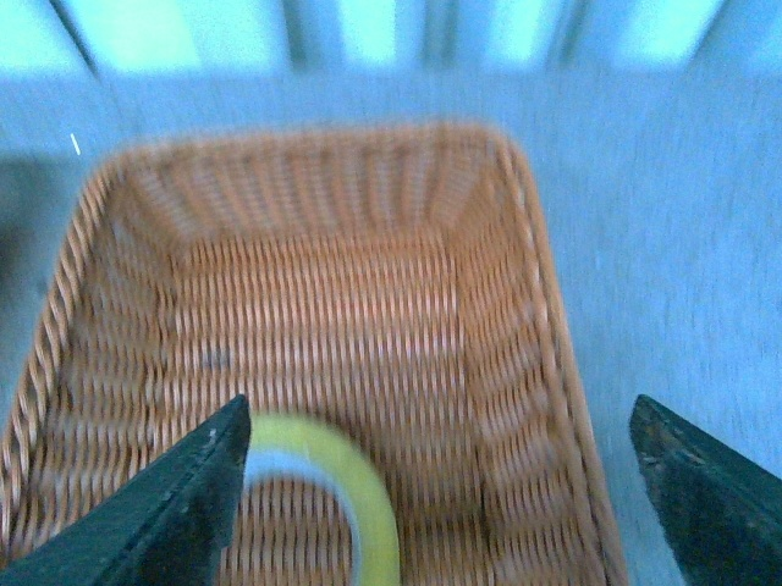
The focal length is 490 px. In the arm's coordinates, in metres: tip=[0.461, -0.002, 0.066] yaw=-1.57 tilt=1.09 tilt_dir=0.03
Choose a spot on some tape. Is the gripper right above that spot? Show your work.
Tape: pixel (367, 501)
Spot straight below the gripper: (419, 518)
Offset right in the picture: about -0.021 m
Offset up in the picture: about -0.001 m
Picture right, in the arm's axes = (cos(yaw), sin(yaw)) = (cos(-1.57), sin(-1.57)) = (0.001, -1.000)
Picture up, in the arm's axes = (-sin(yaw), cos(yaw)) = (1.000, 0.001)
Move = offset right * picture right + offset up * picture up = -0.021 * (0.001, -1.000) + (-0.001) * (1.000, 0.001) = (-0.001, 0.021) m
New position = tip + move = (0.461, -0.002) + (-0.001, 0.021) = (0.460, 0.019) m
Distance to move = sqrt((-0.001)^2 + 0.021^2) = 0.021 m
Lined up (within 0.02 m)? 0.021 >= 0.02, so no
